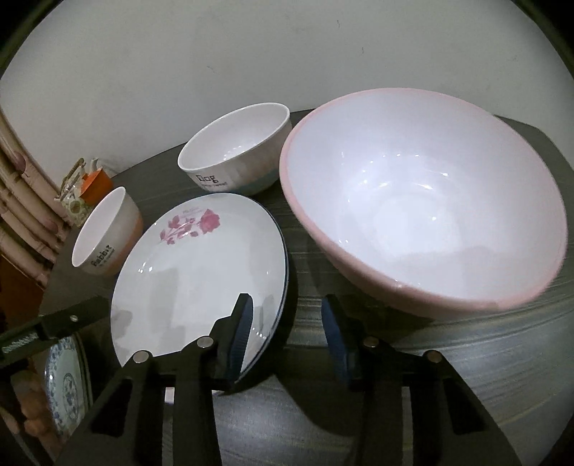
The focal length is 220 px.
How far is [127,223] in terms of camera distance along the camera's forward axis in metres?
0.193

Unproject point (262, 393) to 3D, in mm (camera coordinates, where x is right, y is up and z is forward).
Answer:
(-16, -97, 118)

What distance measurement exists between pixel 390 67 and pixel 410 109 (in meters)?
0.188

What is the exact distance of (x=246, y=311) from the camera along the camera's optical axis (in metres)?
0.105

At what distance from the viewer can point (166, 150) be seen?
1.321 ft

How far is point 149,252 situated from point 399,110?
0.255 meters

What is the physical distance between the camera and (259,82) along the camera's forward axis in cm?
27.6

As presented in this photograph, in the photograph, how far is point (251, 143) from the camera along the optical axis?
0.236 m

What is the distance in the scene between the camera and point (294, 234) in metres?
0.181

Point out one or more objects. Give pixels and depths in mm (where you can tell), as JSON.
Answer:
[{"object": "pink rose", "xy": [210, 222], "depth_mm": 200}, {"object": "large pink-rimmed bowl", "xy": [423, 215], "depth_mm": 142}, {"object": "blue-patterned plate", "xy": [64, 387]}]

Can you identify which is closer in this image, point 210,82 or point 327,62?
point 327,62

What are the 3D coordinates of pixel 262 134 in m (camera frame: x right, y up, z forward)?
(-0.028, 0.121, 0.227)

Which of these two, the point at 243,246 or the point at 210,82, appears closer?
the point at 243,246

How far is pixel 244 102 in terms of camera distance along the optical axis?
0.309m

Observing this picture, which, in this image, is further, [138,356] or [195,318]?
[195,318]

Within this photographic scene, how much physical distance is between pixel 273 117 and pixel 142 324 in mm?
239

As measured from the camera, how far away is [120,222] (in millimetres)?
183

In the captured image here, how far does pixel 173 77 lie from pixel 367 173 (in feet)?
1.177
